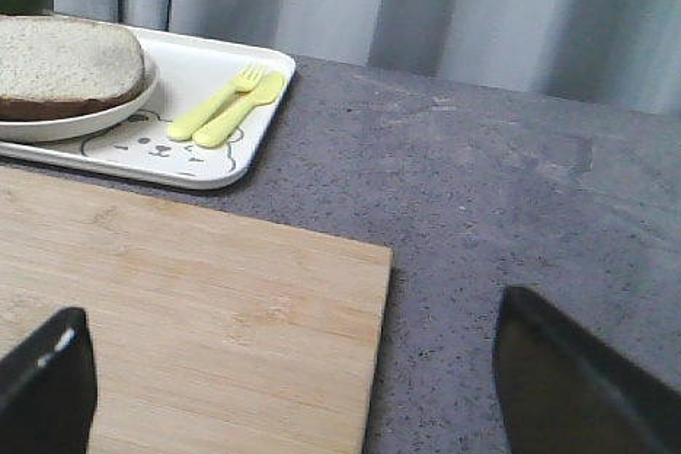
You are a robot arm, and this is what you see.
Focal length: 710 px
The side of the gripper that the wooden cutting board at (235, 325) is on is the left.
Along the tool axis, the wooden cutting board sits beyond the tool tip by 0.207 m.
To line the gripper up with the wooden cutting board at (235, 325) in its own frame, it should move 0.030 m to the left and 0.134 m down.
